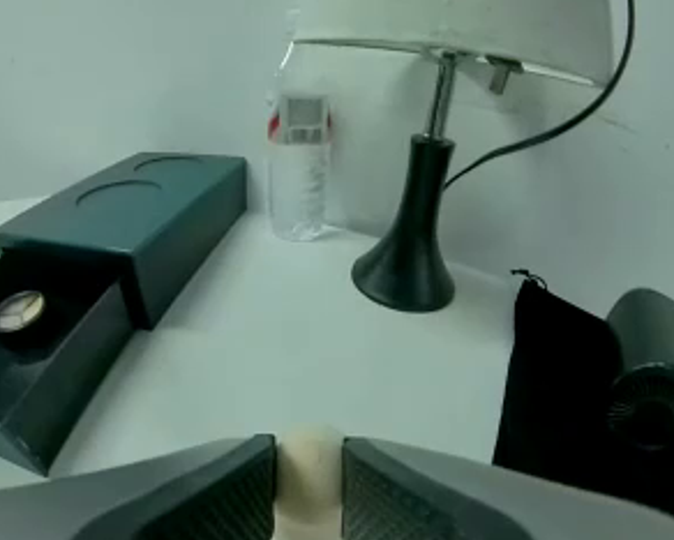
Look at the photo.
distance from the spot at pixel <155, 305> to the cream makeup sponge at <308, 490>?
I'd say 19.1 centimeters.
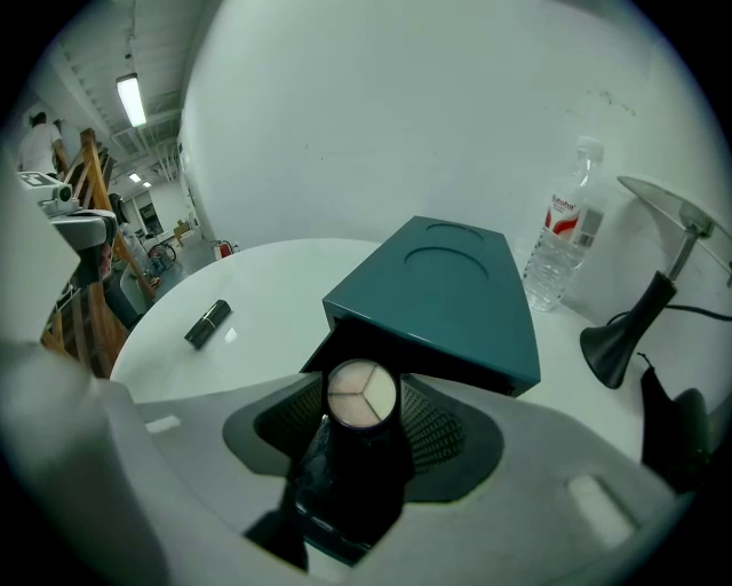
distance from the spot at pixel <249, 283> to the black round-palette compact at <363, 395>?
I'd say 27.0 centimeters.
